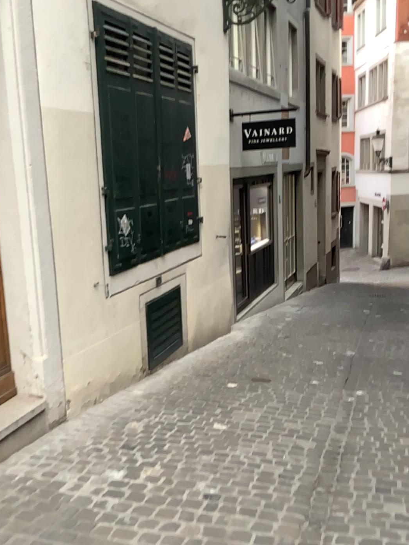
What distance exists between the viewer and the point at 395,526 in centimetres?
285

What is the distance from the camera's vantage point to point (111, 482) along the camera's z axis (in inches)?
130

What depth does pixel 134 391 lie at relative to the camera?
4.90m

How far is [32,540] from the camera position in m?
2.70

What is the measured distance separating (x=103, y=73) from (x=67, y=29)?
0.53 metres

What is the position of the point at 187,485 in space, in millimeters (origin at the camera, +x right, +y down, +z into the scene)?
(-90, 1133, 3286)

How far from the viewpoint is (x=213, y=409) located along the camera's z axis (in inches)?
180

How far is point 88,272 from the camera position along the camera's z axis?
4.47 metres

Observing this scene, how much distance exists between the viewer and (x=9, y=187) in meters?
3.76

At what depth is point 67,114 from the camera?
414cm

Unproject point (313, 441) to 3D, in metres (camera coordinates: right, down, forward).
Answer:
(0.69, 1.08, 3.96)

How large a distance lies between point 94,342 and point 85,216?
93 cm

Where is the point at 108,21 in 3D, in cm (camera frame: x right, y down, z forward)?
(-71, -187, 467)

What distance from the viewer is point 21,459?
3547 millimetres

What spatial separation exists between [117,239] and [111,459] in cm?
184
